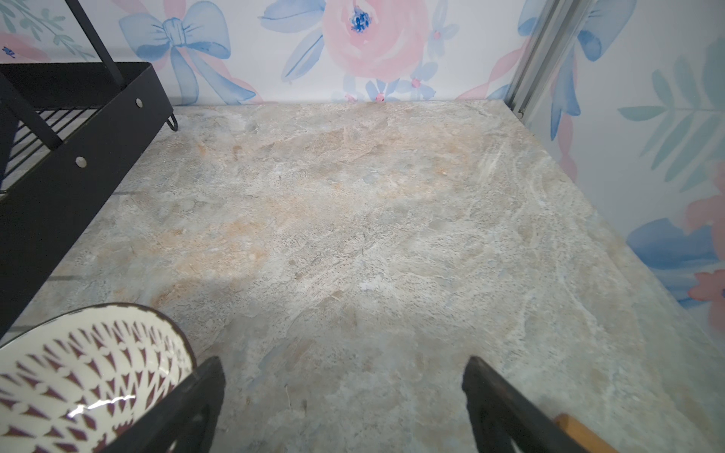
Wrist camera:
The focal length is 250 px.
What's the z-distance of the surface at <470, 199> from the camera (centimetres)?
approx. 26.9 cm
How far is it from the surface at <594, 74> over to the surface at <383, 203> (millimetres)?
approx. 286 mm
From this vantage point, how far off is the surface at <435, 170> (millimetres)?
approx. 297 mm
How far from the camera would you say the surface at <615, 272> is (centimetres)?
approx. 21.7 cm
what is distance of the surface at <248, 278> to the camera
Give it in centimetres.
approx. 20.7 cm
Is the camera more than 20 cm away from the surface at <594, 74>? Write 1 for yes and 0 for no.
1
